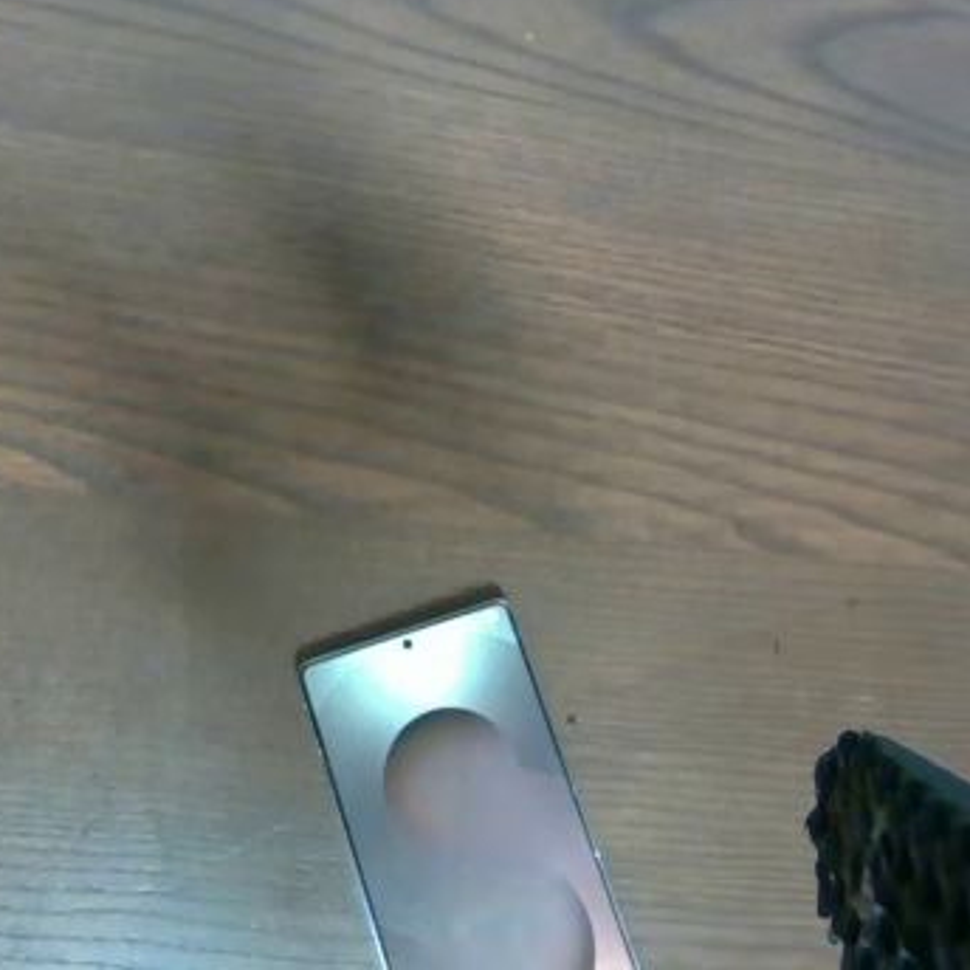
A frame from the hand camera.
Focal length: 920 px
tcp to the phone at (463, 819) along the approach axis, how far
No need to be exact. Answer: about 14 cm
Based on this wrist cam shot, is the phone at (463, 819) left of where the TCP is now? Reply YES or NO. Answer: NO
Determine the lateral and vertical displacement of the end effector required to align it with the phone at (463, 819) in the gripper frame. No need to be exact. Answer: 2 cm to the right, 16 cm down
